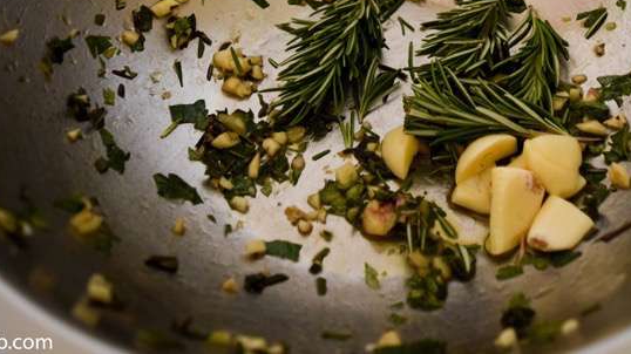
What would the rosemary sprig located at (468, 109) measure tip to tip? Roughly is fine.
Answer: about 5 centimetres
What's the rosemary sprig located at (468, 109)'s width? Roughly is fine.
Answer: about 2 centimetres
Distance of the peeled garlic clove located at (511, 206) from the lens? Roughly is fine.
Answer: about 36 centimetres
